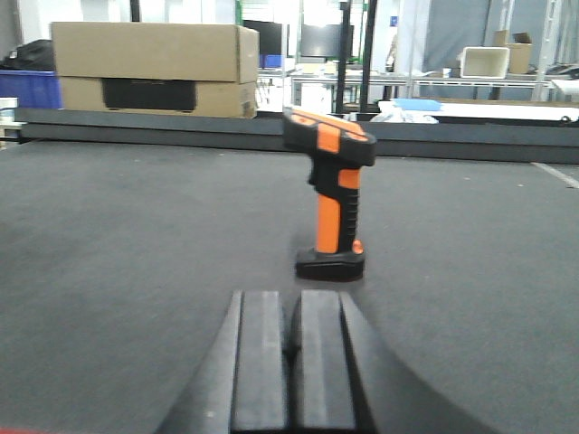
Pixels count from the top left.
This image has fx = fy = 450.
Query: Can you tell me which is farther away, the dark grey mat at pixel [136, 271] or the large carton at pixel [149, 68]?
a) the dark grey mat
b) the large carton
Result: b) the large carton
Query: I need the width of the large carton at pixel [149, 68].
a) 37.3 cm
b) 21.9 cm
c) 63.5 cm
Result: b) 21.9 cm
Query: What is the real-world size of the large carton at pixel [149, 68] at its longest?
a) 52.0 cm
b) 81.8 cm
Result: a) 52.0 cm
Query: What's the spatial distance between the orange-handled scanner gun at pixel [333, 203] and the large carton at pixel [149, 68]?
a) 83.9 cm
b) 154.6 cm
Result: a) 83.9 cm
